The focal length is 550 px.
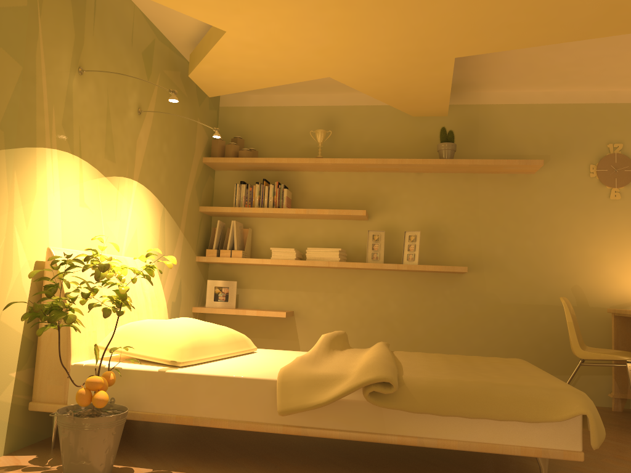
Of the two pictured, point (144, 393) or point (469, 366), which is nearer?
point (144, 393)

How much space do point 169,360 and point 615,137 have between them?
145 inches

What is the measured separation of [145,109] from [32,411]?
1863 millimetres

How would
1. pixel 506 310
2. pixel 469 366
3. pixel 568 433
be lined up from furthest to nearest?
pixel 506 310, pixel 469 366, pixel 568 433

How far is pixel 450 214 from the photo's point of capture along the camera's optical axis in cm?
434

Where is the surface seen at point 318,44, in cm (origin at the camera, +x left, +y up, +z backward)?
(-2, 110, -312)

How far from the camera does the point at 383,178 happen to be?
14.6 feet

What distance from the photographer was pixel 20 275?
2364 millimetres

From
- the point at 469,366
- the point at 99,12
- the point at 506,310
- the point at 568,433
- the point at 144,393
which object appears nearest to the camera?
the point at 568,433

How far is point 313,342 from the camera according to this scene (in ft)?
14.5

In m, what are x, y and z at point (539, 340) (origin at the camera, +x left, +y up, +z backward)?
(-1.69, -0.79, -4.13)

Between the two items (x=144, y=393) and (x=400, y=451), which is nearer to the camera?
(x=144, y=393)

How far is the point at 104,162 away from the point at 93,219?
0.33m

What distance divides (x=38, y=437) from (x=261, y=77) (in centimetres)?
247

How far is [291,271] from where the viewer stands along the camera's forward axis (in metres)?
4.50

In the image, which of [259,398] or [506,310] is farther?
[506,310]

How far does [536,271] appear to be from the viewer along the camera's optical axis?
419 centimetres

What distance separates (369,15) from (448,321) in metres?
2.44

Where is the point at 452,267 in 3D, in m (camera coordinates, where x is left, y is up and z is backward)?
(-1.00, -0.23, -4.00)

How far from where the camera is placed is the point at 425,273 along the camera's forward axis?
4318 mm

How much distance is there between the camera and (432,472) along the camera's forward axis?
92.4 inches

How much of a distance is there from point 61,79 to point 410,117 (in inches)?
108

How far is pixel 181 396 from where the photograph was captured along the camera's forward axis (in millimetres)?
2285
